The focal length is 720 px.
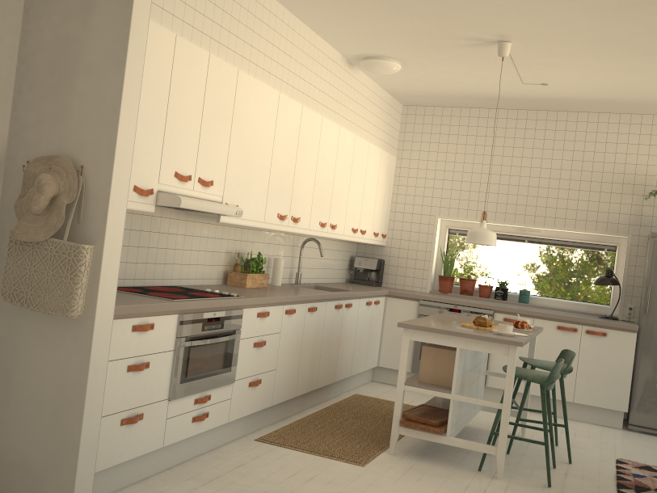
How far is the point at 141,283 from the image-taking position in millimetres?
4299

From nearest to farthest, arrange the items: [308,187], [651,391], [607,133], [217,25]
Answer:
[217,25] → [308,187] → [651,391] → [607,133]

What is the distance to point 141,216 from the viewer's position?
422 cm

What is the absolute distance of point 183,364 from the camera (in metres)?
3.78

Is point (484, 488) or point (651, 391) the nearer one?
point (484, 488)

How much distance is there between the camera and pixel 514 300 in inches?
290

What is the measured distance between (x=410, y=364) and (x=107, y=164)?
4.60 meters

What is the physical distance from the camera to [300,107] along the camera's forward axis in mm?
5314

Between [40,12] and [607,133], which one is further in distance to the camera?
[607,133]

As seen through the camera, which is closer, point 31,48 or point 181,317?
point 31,48

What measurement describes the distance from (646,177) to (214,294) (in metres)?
4.59

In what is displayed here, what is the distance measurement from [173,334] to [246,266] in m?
1.56

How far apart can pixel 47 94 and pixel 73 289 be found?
35.4 inches

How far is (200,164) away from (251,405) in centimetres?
159

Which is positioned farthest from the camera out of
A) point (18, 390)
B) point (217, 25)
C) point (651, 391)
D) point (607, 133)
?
point (607, 133)

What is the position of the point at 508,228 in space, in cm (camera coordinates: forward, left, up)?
(741, -185, 19)

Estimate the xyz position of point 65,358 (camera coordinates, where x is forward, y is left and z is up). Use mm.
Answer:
(3063, 1132, -481)

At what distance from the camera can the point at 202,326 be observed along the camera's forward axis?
391 centimetres

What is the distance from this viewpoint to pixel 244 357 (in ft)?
14.6

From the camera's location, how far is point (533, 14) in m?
4.50

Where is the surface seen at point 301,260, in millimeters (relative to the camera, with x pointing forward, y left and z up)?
(6271, 234, -124)

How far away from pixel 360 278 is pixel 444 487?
3.70 meters

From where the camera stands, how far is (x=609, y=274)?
265 inches
